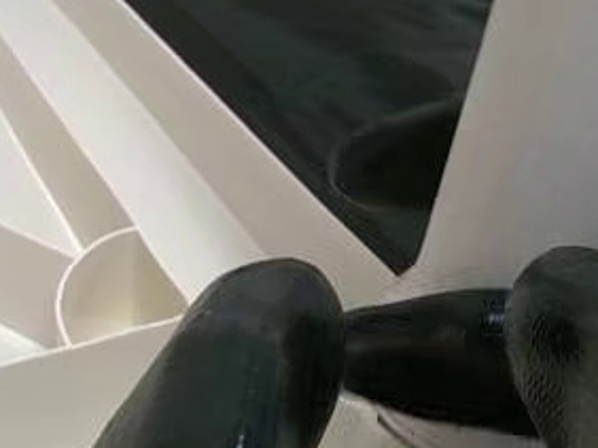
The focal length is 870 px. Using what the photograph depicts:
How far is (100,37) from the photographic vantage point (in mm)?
306

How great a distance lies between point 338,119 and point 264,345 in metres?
0.280

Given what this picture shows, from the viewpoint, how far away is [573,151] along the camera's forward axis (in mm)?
129

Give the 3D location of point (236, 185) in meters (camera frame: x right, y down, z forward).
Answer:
(-0.016, -0.010, 0.230)

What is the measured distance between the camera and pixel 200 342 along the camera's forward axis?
0.245 feet

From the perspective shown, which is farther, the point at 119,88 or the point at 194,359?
the point at 119,88

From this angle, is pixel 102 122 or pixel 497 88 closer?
pixel 497 88

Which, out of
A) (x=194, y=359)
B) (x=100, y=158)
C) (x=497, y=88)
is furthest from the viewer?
(x=100, y=158)

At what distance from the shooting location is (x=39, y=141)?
262 mm

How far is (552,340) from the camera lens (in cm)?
8.5

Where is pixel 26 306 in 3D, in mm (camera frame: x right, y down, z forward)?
(-61, 19, 198)

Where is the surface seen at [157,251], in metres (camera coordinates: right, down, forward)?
(-0.035, 0.007, 0.217)

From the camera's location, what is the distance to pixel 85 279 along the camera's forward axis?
19.0 cm

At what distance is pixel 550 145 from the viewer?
12.9cm

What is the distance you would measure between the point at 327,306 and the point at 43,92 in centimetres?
20.0

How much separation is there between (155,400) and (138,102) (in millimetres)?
222

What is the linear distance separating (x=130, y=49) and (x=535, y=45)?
0.187 meters

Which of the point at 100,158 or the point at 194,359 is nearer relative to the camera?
the point at 194,359

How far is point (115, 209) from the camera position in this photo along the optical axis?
8.91 inches

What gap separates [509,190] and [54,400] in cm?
8.6

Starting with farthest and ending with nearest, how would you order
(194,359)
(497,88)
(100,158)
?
(100,158) > (497,88) > (194,359)

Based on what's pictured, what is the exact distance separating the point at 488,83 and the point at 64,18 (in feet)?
0.778

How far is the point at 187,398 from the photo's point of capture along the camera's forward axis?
0.067 meters
